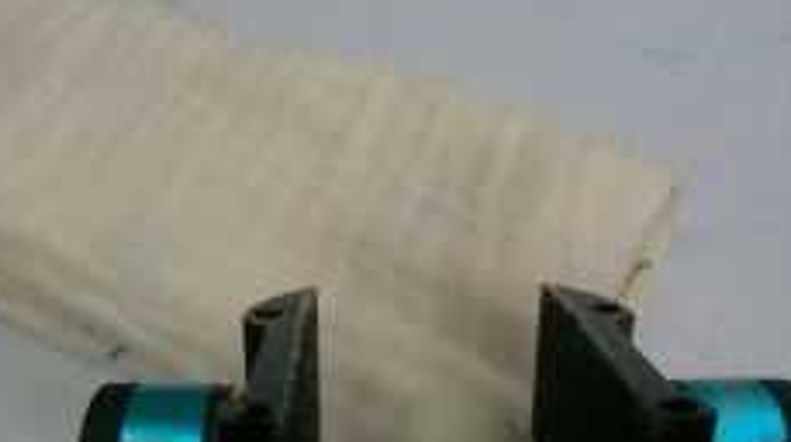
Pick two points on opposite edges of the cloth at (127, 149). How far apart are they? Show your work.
Real size ≈ 7.1 cm
Endpoints: (47, 337), (185, 16)
Size in pixels = √((185 - 47)² + (337 - 16)²) = 349 px
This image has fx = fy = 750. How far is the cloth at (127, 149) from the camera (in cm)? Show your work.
Depth = focal length × real size / size in pixels = 750 × 7.1 / 349 = 15.3 cm
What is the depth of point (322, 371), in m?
0.10
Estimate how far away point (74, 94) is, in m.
0.15
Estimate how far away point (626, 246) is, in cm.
10.8
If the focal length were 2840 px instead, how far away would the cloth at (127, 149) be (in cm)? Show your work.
Depth = focal length × real size / size in pixels = 2840 × 7.1 / 349 = 57.8 cm
